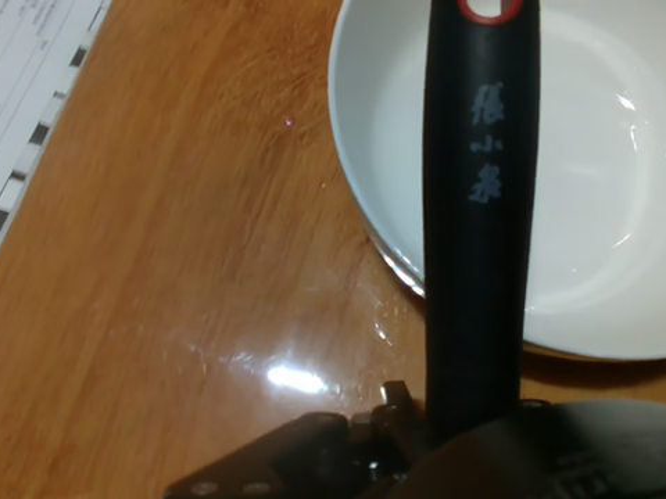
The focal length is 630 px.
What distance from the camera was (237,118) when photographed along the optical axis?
30.4 cm

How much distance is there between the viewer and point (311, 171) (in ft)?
0.968

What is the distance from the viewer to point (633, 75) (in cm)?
28.1

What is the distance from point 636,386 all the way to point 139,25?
28.8cm

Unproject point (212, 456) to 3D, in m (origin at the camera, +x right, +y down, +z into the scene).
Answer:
(-0.051, 0.087, 0.265)

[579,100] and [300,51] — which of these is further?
[300,51]

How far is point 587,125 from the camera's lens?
0.921ft

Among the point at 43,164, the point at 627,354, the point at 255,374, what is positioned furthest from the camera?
the point at 43,164

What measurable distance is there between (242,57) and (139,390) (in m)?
0.166

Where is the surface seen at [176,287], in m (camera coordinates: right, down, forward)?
(-0.071, 0.017, 0.285)

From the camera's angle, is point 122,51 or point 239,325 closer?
point 239,325

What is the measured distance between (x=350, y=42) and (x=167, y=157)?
0.388 ft

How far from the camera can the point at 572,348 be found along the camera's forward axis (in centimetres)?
18.7

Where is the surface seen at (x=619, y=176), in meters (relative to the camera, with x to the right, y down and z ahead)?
(0.125, -0.032, 0.274)

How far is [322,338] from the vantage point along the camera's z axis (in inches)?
10.81

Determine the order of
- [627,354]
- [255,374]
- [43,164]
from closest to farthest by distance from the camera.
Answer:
1. [627,354]
2. [255,374]
3. [43,164]

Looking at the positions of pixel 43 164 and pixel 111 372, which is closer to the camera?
pixel 111 372

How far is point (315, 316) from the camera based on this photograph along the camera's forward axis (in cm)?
27.7

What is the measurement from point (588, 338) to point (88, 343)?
8.20 inches

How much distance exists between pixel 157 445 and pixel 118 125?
15.3 centimetres

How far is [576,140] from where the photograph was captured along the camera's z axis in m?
0.280

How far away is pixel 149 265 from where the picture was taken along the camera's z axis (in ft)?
0.946
